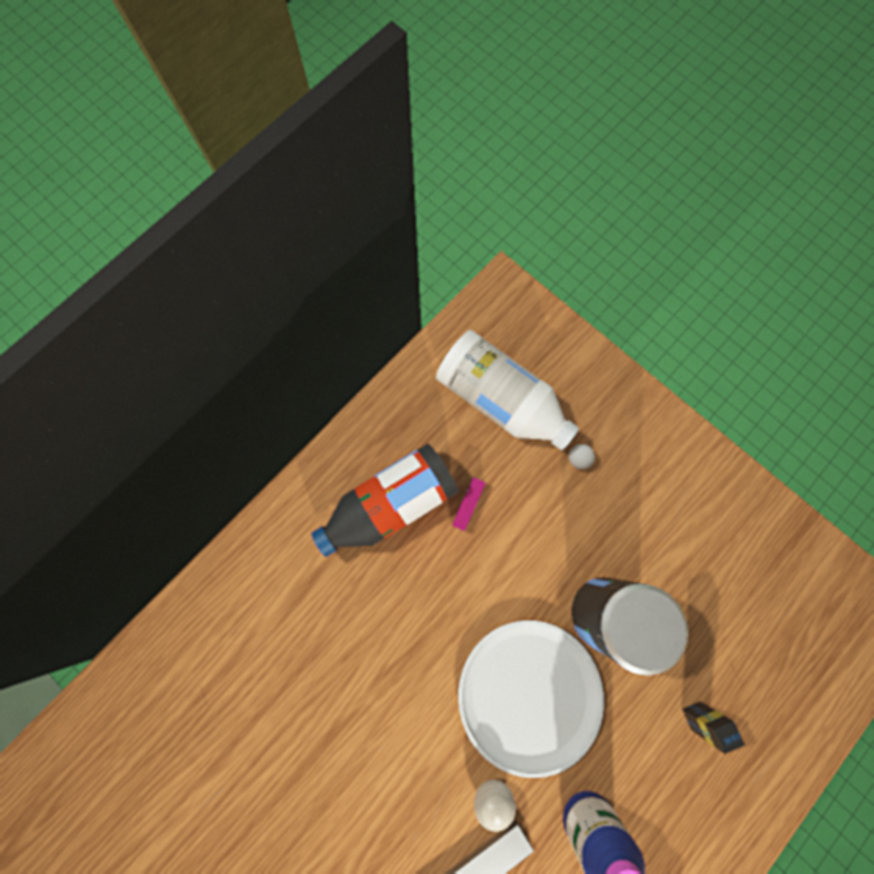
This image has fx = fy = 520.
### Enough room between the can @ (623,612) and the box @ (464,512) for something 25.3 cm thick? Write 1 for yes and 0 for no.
0

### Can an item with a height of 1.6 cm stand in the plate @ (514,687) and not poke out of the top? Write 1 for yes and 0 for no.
0

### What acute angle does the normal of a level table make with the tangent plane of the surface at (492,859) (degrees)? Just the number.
89

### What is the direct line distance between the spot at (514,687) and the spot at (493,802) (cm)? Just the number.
10.0

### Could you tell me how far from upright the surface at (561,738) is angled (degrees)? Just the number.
89

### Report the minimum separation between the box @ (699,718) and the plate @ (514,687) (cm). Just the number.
8.3

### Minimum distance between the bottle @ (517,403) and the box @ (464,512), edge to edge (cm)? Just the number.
5.9

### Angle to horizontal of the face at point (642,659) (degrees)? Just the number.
1

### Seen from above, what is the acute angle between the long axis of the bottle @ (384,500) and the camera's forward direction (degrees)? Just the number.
56

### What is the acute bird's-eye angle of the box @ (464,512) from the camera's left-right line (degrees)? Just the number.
65

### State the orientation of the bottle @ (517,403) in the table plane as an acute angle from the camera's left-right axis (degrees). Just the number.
37

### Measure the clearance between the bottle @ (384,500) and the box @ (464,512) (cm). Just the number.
1.0

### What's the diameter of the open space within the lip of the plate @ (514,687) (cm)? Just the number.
13.9

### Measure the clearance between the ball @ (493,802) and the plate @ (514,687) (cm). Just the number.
1.0

